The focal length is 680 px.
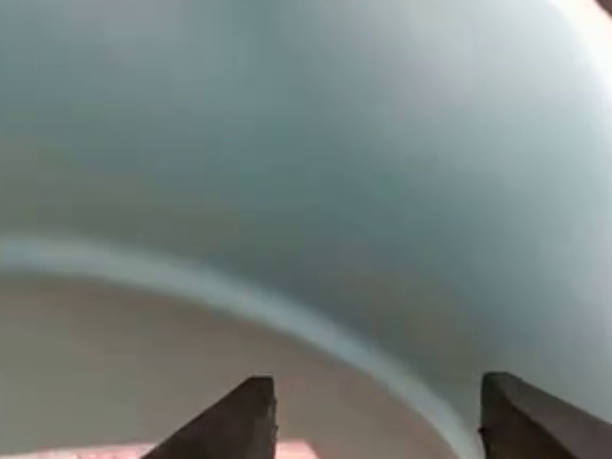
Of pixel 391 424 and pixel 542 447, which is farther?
pixel 391 424

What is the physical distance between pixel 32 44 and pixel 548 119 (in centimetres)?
7.6

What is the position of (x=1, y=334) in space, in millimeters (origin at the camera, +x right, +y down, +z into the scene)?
(-55, 19, 121)

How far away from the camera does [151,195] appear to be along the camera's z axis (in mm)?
98

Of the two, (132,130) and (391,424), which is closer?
(132,130)

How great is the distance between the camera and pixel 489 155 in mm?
102

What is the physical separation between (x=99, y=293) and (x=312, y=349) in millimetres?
35

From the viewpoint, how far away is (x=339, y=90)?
0.317ft

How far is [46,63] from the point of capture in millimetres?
95

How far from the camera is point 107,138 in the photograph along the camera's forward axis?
96 mm

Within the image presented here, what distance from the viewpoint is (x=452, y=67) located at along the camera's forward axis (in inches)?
3.94

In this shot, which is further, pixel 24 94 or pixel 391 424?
pixel 391 424

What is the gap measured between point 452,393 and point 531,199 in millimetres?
33

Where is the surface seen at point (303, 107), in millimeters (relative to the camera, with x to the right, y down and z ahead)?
(0, -17, 96)

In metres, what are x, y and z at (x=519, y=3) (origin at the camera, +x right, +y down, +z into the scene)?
(0.032, -0.034, 0.106)

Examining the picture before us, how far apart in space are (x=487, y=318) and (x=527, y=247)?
0.041 ft

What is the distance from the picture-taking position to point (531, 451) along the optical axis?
0.085m

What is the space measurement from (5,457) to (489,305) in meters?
0.119

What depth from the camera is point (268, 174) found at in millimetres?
97

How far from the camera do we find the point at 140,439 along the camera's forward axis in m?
0.143
